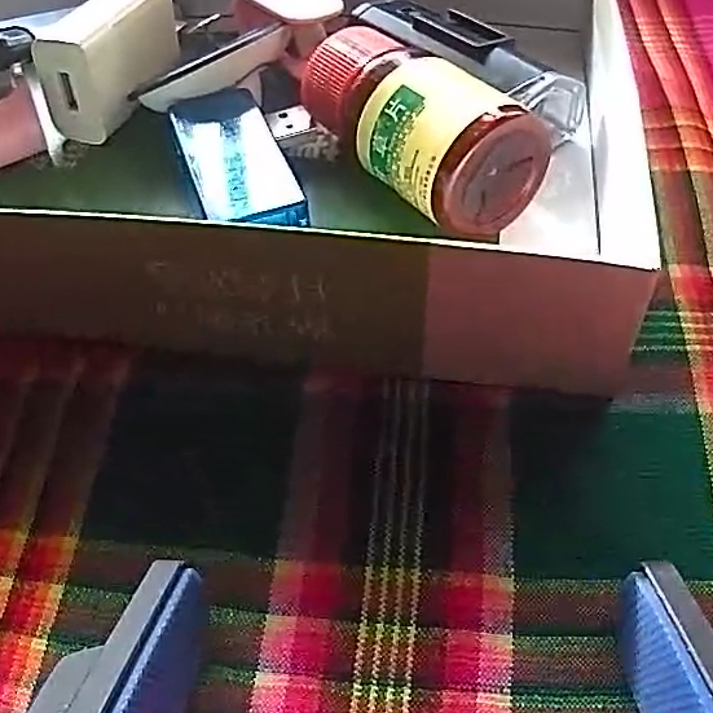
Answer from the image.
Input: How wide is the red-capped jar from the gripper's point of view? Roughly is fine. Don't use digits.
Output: three centimetres
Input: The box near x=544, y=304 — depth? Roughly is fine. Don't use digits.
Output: thirteen centimetres
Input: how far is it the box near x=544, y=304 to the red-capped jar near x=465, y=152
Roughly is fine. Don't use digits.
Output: four centimetres
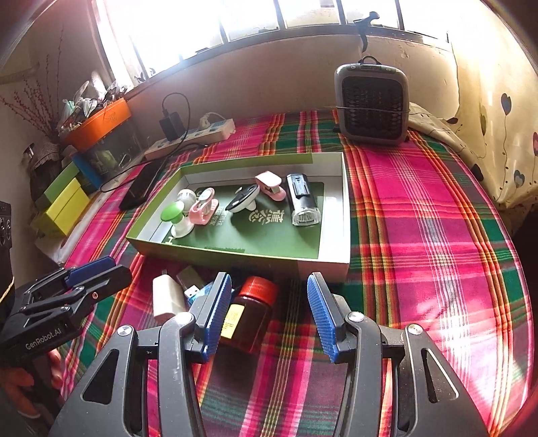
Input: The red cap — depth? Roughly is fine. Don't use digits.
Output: fifteen centimetres
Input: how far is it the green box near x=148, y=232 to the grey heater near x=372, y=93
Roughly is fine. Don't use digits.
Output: thirty-seven centimetres
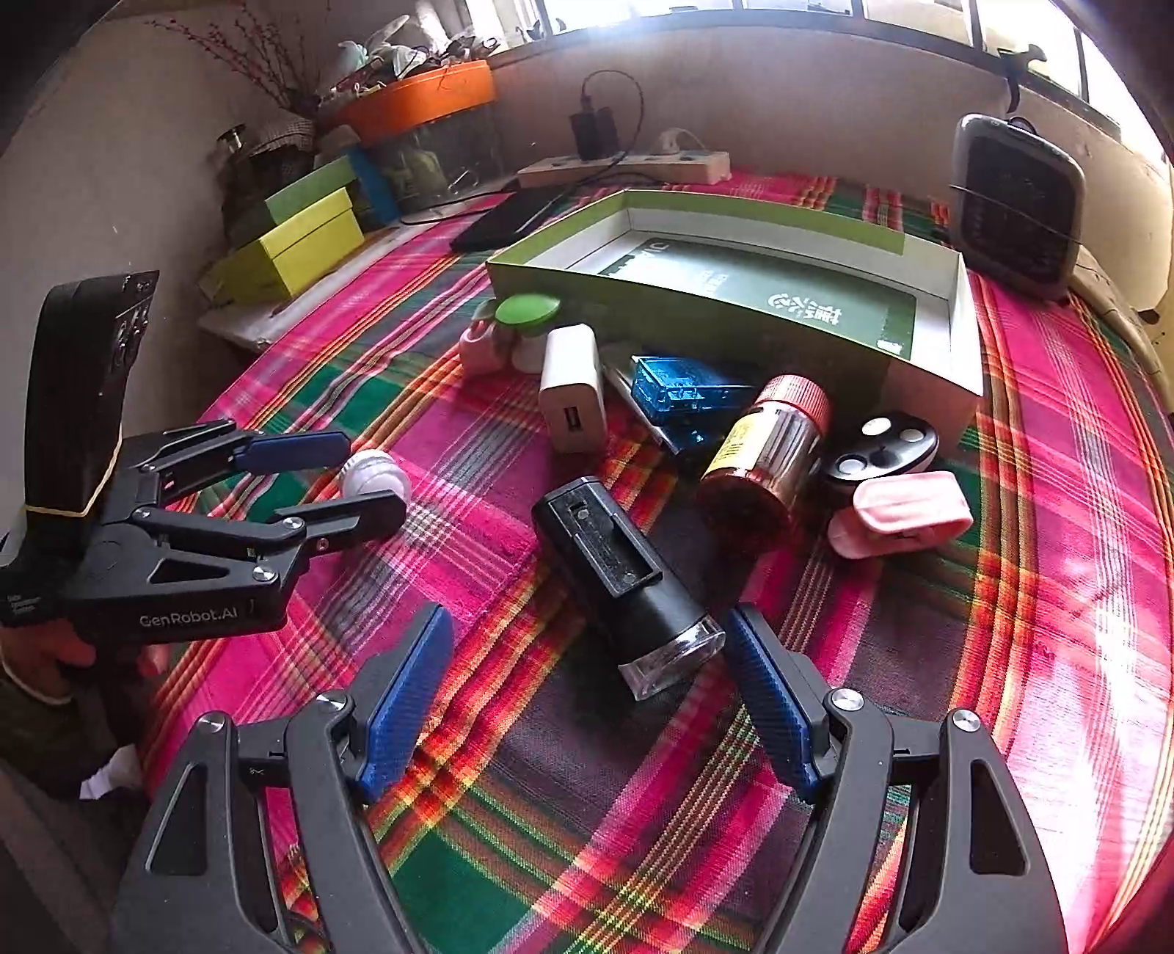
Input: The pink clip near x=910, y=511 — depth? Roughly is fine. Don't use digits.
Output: ten centimetres
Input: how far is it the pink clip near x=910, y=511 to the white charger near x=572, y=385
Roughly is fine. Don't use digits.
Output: eleven centimetres
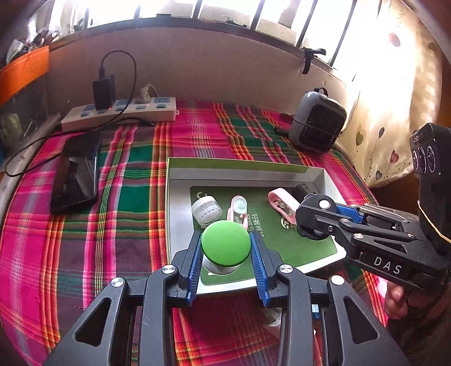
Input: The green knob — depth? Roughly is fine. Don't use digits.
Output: eleven centimetres
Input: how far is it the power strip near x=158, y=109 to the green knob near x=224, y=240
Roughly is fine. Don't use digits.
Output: twenty-eight centimetres
